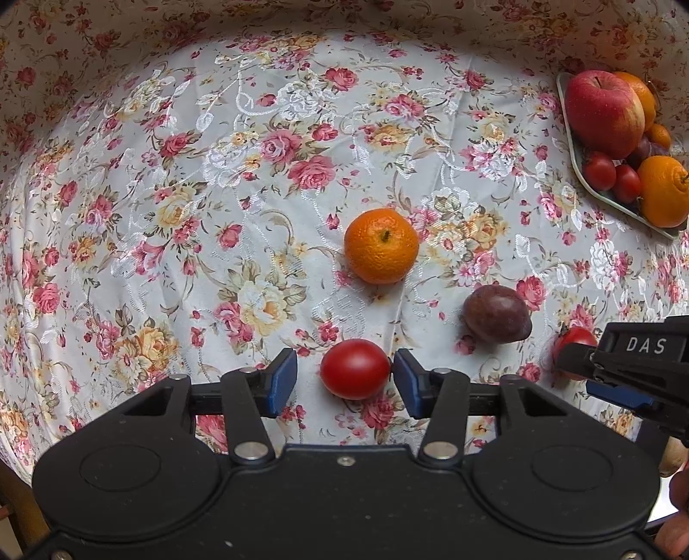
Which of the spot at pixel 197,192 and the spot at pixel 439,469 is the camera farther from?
the spot at pixel 197,192
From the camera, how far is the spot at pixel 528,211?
0.20 metres
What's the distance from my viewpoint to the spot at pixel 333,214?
0.19 metres
